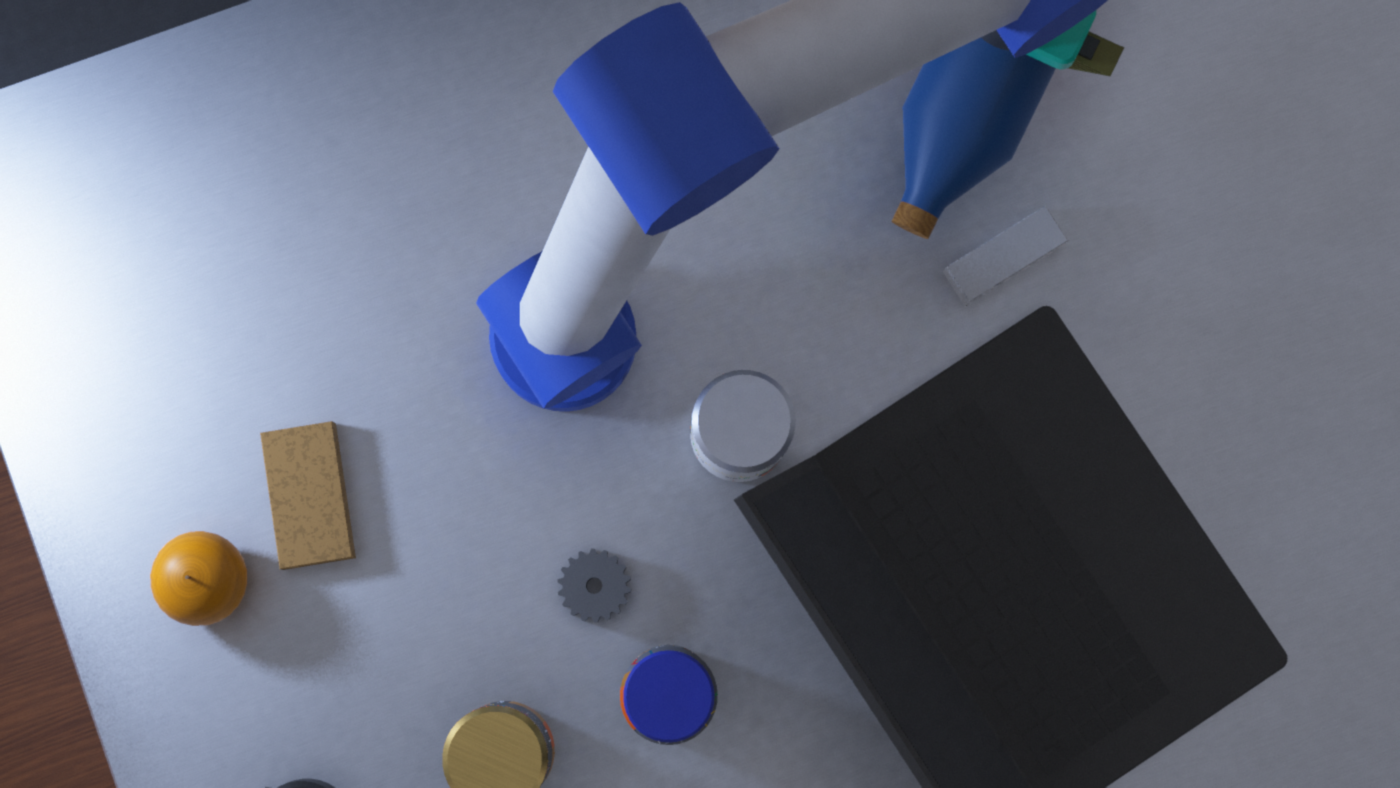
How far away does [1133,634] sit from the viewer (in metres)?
1.677

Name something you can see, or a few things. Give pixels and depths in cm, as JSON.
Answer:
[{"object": "box", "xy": [307, 495], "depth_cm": 166.8}, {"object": "can", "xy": [499, 748], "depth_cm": 156.4}]

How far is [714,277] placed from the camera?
1711mm

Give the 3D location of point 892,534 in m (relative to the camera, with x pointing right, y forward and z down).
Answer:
(0.145, 1.680, 0.106)

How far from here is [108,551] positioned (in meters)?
1.682

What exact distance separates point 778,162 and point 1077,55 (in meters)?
0.282

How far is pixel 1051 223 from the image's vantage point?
5.561 feet

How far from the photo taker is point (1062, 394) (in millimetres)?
1694

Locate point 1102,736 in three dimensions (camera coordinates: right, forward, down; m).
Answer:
(0.300, 1.668, 0.256)

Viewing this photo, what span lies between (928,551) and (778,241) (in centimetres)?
26.3

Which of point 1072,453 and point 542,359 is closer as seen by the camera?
point 542,359

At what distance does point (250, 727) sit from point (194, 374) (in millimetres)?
270

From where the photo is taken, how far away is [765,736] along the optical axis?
1676 mm

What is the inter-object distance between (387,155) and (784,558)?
1.552 ft

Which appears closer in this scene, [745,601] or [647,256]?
[647,256]

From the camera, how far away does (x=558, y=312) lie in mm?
1473

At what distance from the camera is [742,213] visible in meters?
1.717
